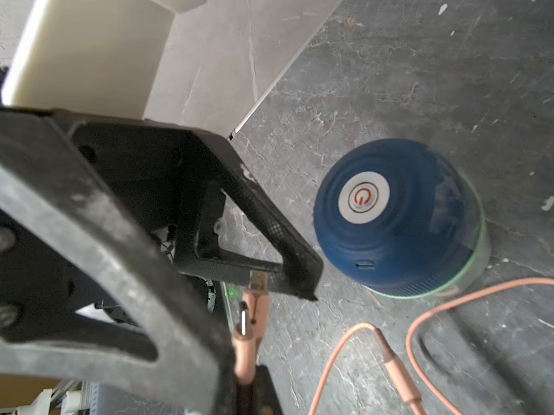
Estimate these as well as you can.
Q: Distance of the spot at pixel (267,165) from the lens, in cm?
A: 40.9cm.
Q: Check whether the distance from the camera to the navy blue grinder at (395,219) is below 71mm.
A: Nope.
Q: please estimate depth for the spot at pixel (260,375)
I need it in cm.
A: 8.3cm.
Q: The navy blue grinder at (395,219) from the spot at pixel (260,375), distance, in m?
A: 0.101m.
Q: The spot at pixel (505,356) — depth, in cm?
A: 19.2cm.
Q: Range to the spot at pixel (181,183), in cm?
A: 12.3cm.
